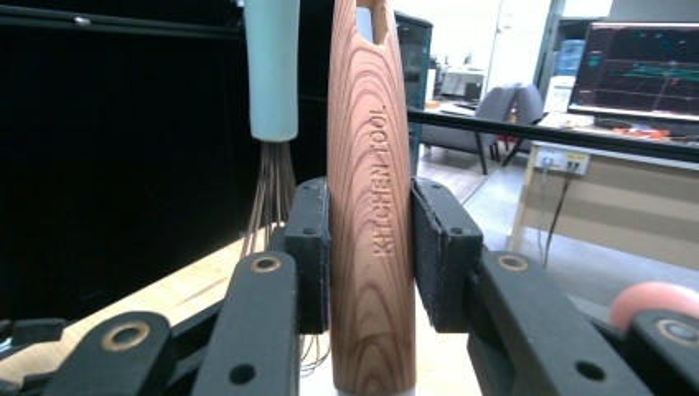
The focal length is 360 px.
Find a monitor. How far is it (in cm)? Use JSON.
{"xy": [637, 80], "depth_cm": 139.7}
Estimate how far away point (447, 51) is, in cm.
462.6
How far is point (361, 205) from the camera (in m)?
0.091
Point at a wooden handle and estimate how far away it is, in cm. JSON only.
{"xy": [371, 296], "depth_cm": 8.8}
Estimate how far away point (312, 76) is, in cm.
139.0
